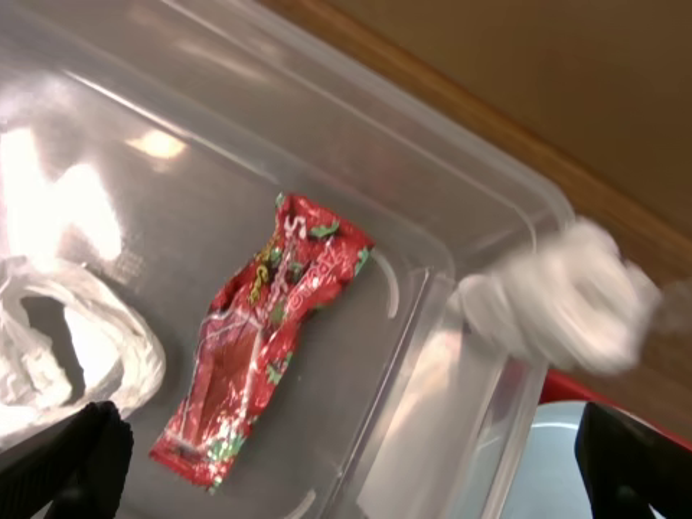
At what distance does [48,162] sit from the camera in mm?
215

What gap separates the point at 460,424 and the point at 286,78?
0.132m

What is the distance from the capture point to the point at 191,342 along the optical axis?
216 millimetres

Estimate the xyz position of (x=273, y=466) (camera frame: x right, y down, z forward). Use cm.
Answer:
(-3.3, 9.5, 21.5)

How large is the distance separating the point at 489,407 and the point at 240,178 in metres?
0.158

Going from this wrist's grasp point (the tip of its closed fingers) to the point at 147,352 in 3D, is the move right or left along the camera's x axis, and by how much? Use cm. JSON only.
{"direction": "left", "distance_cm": 8.1}

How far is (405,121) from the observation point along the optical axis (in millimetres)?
155

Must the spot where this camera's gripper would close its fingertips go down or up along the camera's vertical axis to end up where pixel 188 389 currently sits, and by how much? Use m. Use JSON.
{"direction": "down", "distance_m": 0.025}

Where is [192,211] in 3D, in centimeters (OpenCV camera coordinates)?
(-7.4, -2.3, 22.7)

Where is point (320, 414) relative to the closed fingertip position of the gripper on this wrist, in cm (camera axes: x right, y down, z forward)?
(-1.3, 4.0, 12.9)

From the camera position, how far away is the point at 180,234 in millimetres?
224

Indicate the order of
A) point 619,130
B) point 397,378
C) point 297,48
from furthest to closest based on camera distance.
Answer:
point 619,130
point 397,378
point 297,48

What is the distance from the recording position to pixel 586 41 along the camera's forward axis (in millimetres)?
219

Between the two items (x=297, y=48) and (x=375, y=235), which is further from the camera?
(x=375, y=235)

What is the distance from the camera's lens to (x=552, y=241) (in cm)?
15.3

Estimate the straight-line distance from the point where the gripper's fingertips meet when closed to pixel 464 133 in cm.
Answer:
10.6

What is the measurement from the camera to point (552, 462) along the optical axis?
0.246 m

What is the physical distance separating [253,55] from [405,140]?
5.9 cm

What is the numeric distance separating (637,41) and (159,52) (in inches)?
8.17

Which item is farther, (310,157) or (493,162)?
(310,157)

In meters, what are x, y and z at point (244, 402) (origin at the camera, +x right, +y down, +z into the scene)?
(-0.044, 0.062, 0.201)

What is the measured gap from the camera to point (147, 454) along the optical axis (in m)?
0.204

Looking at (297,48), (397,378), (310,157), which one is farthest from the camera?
(397,378)

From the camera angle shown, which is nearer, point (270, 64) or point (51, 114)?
point (270, 64)

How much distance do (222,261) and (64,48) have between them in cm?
12.0

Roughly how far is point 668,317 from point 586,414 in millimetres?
248

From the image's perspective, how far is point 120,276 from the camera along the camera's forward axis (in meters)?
0.214
